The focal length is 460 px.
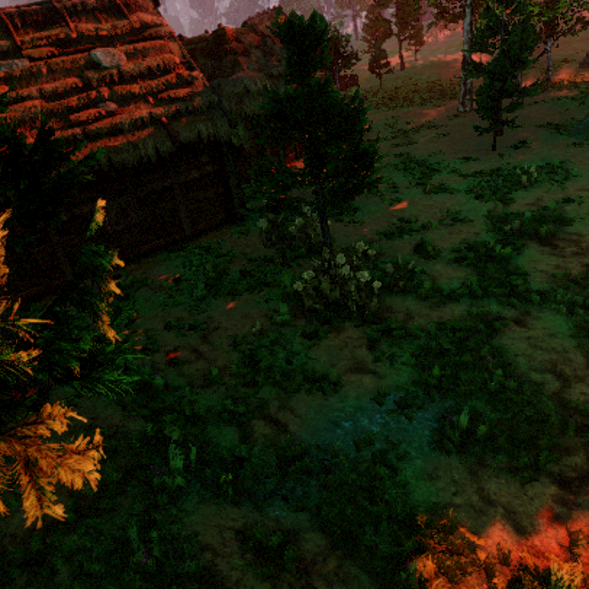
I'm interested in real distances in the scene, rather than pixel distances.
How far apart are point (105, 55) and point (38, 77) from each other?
212 cm

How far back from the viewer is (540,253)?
11.7 metres

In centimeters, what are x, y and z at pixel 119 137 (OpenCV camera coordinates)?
(-513, -460, 1289)

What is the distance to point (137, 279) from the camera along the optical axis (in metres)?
12.7

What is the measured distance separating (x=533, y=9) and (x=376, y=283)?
21611mm

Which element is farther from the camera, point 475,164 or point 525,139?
point 525,139

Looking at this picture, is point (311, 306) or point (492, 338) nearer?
point (492, 338)

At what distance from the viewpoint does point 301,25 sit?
9.31 m

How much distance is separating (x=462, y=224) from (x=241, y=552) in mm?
11439

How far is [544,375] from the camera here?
7957 millimetres

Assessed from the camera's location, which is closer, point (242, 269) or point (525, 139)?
point (242, 269)

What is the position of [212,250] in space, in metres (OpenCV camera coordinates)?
(-2.58, -1.39, 14.12)

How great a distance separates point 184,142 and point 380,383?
968 cm

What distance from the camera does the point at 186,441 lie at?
6.97m

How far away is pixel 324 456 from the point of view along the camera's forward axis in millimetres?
7014

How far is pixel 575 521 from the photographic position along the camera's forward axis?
5830mm

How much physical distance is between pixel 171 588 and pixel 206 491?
4.78ft

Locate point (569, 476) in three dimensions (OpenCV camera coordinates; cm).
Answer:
(342, 227, 633)

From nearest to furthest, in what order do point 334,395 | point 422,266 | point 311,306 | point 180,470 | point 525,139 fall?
point 180,470
point 334,395
point 311,306
point 422,266
point 525,139

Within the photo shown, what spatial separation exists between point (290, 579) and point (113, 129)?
1218 centimetres

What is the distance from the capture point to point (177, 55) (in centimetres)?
1491

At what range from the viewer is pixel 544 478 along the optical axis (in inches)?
250

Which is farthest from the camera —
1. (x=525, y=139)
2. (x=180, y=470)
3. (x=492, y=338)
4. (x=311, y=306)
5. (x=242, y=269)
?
(x=525, y=139)
